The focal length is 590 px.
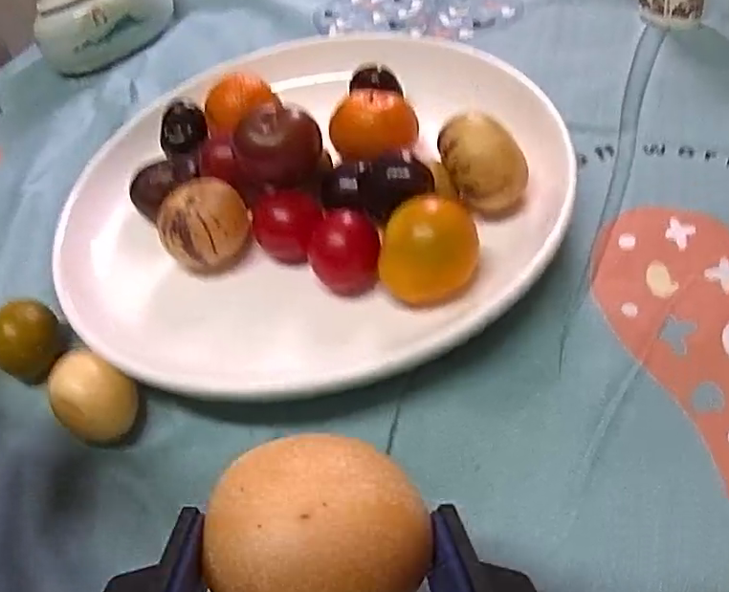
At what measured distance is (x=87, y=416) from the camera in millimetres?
207

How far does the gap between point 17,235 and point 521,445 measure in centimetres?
31.4

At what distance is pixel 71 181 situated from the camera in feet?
1.184

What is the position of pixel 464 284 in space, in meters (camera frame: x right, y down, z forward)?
(0.039, -0.005, 0.230)

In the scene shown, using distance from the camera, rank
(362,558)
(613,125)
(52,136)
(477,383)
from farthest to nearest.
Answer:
(52,136)
(613,125)
(477,383)
(362,558)

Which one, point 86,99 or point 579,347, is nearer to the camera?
point 579,347

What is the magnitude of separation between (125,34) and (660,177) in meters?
0.445

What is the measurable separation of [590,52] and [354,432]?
31.6 centimetres

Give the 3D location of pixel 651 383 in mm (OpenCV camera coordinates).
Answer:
(112, 31, 208)

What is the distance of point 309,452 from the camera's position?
0.370ft

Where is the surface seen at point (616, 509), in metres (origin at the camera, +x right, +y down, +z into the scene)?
(0.088, 0.071, 0.180)

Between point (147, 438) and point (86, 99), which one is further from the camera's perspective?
point (86, 99)

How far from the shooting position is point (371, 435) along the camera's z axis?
0.692 feet

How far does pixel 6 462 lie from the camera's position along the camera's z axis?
226mm

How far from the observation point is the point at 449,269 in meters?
0.223

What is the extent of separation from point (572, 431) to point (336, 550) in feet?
0.429

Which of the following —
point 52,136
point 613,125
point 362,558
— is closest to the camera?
point 362,558

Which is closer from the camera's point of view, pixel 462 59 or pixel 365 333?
pixel 365 333

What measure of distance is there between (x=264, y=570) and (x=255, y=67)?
0.328 meters

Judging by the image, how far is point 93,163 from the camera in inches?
12.14

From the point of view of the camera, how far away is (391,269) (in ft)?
0.748

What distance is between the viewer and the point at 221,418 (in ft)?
0.743

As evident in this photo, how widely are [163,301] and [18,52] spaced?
5.018 ft
